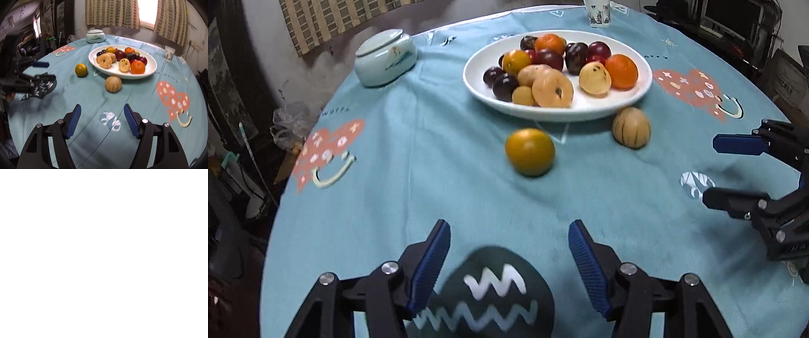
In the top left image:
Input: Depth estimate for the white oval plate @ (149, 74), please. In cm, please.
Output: about 19.0 cm
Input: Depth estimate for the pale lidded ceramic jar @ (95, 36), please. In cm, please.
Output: about 44.2 cm
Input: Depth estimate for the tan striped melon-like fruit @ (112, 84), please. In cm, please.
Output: about 17.9 cm
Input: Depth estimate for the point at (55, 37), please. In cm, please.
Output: about 141.1 cm
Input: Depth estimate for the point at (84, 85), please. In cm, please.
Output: about 21.2 cm
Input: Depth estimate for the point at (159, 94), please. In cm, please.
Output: about 18.1 cm
